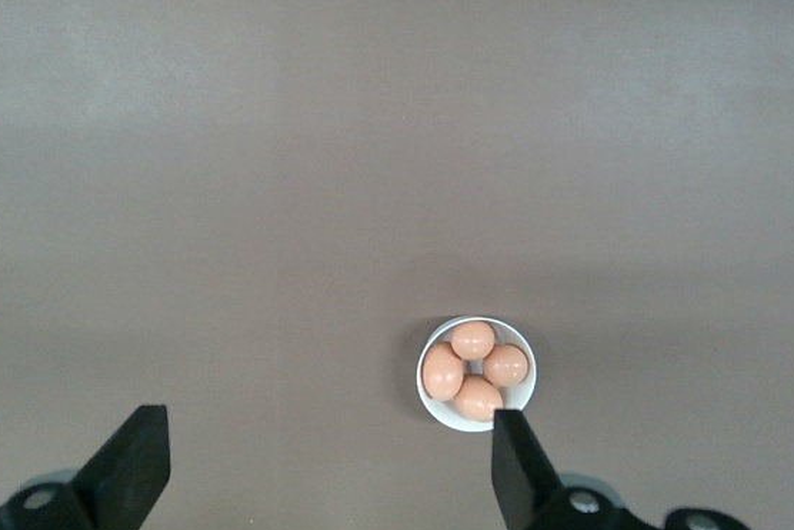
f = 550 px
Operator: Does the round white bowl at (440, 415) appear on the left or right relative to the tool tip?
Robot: right
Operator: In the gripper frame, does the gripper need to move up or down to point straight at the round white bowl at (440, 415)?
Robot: down
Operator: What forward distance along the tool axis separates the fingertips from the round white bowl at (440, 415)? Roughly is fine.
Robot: 14 inches
